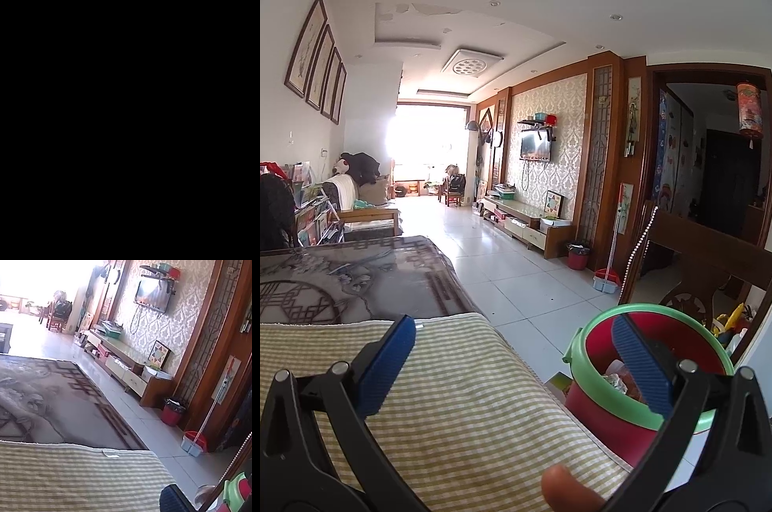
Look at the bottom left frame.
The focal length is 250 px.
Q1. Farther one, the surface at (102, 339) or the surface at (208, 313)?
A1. the surface at (102, 339)

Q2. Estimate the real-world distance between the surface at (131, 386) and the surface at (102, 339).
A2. 1.06 metres

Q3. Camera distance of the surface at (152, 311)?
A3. 3.41 metres

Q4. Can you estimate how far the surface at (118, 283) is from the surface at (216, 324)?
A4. 2.18 metres

